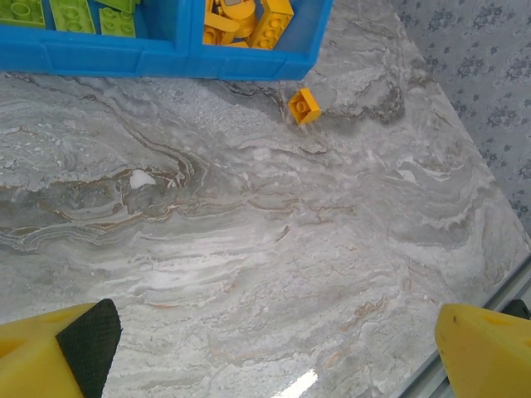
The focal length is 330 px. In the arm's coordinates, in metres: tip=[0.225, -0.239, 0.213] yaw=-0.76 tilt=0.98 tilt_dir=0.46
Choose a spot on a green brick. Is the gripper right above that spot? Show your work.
Green brick: at (72, 16)
Where the gripper would land: (158, 343)
Error right in the image ≈ -0.125 m
Error up in the image ≈ 0.276 m
Image right, in the arm's axes = (cos(yaw), sin(yaw)) = (cos(-0.76), sin(-0.76)) = (0.725, -0.689)
Image up, in the arm's axes = (-sin(yaw), cos(yaw)) = (0.689, 0.725)
Move = error right × image right + error up × image up = -0.125 × (0.725, -0.689) + 0.276 × (0.689, 0.725) = (0.100, 0.286) m
Target = tip + move = (0.225, -0.239) + (0.100, 0.286) = (0.325, 0.047) m
Length of the move = √(0.100² + 0.286²) = 0.303 m
Lined up (within 0.02 m)? 0.303 ≥ 0.02, so no
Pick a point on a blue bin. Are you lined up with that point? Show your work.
Blue bin: at (168, 49)
Where the gripper would land: (158, 343)
Error right in the image ≈ -0.037 m, after correcting for the viewing angle (in raw pixels, the point is right of the landing spot)
Error up in the image ≈ 0.238 m
Image right, in the arm's axes = (cos(yaw), sin(yaw)) = (cos(-0.76), sin(-0.76)) = (0.725, -0.689)
Image up, in the arm's axes = (-sin(yaw), cos(yaw)) = (0.689, 0.725)
Move = error right × image right + error up × image up = -0.037 × (0.725, -0.689) + 0.238 × (0.689, 0.725) = (0.137, 0.198) m
Target = tip + move = (0.225, -0.239) + (0.137, 0.198) = (0.362, -0.041) m
Length of the move = √(0.137² + 0.198²) = 0.241 m
Lined up (within 0.02 m)? 0.241 ≥ 0.02, so no
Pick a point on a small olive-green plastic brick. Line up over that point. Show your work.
Small olive-green plastic brick: at (114, 22)
Where the gripper would land: (158, 343)
Error right in the image ≈ -0.090 m
Error up in the image ≈ 0.291 m
Image right, in the arm's axes = (cos(yaw), sin(yaw)) = (cos(-0.76), sin(-0.76)) = (0.725, -0.689)
Image up, in the arm's axes = (-sin(yaw), cos(yaw)) = (0.689, 0.725)
Move = error right × image right + error up × image up = -0.090 × (0.725, -0.689) + 0.291 × (0.689, 0.725) = (0.135, 0.273) m
Target = tip + move = (0.225, -0.239) + (0.135, 0.273) = (0.360, 0.034) m
Length of the move = √(0.135² + 0.273²) = 0.305 m
Lined up before moving (within 0.02 m)? 0.305 ≥ 0.02, so no
